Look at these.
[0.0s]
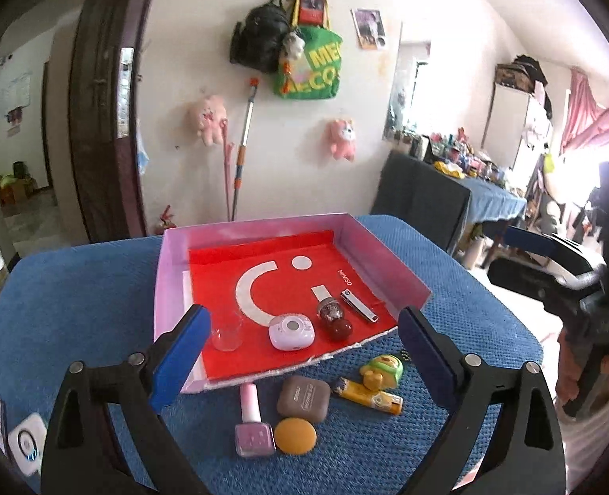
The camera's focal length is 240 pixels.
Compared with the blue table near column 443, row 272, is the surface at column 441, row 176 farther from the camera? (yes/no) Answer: yes
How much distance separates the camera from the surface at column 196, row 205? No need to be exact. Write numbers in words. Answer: one hundred twenty-one centimetres
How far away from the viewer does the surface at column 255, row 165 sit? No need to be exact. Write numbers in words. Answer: one hundred twenty centimetres
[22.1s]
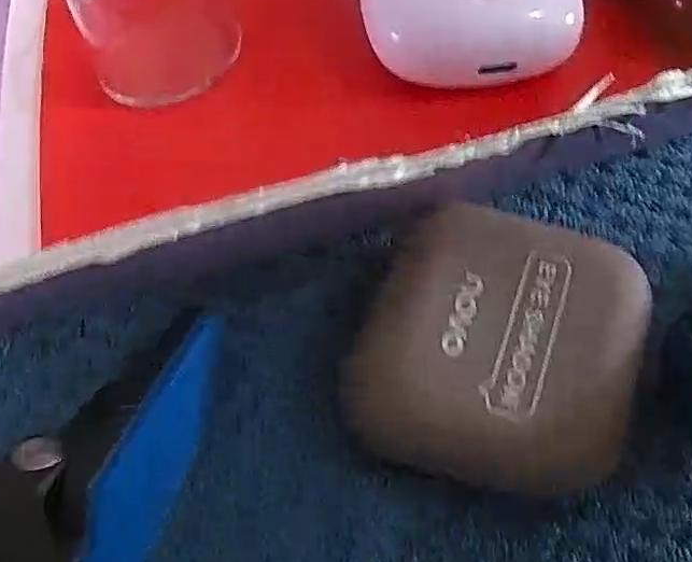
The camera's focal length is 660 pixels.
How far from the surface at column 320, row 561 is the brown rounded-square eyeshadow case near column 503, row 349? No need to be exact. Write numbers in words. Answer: five centimetres
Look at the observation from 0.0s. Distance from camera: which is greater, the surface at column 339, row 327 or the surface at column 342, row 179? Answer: the surface at column 342, row 179
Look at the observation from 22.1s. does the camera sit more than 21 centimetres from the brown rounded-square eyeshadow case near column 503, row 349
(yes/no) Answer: no
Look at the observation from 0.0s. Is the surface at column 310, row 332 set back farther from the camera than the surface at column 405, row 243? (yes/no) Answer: no
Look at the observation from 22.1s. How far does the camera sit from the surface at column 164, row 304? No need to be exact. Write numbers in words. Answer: thirteen centimetres
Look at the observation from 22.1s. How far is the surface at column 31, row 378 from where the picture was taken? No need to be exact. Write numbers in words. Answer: twelve centimetres
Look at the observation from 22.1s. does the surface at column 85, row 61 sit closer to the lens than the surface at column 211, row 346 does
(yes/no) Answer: no
